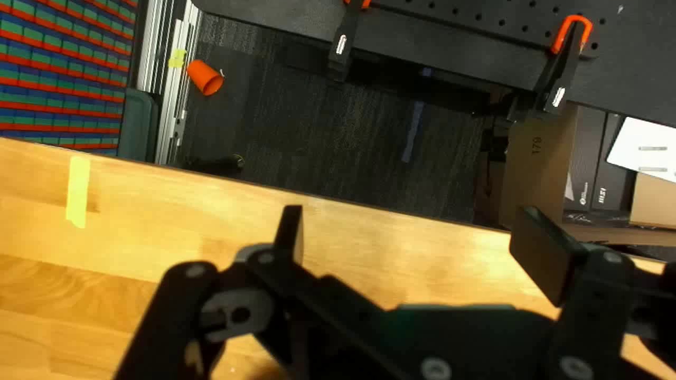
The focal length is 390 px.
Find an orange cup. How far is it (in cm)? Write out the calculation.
Position in the image: (205, 77)
Opposite edges: (190, 62), (218, 90)
Apparent size = √((218 − 190)² + (90 − 62)²) = 40 px
True size ≈ 11.7 cm
Distance = focal length × true size ÷ apparent size = 390 × 11.7 ÷ 40 = 114.1 cm
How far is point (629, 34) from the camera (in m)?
0.457
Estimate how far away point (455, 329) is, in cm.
9.0
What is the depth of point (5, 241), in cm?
39.8
